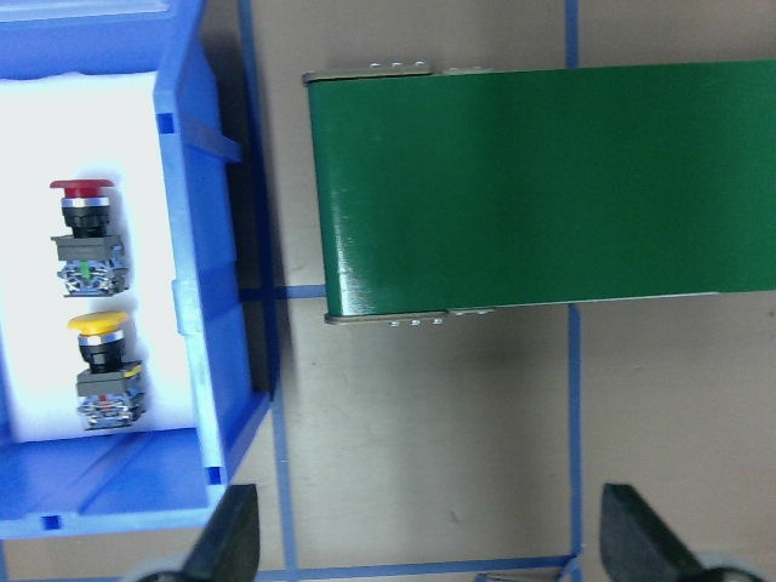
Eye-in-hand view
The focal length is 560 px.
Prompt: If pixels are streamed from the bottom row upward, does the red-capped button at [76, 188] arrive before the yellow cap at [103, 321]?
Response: no

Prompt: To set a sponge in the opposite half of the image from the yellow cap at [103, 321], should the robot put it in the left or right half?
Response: right

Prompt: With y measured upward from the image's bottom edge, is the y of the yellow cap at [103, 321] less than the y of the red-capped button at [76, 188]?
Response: yes

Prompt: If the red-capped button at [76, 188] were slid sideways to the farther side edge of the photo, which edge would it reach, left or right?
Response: right

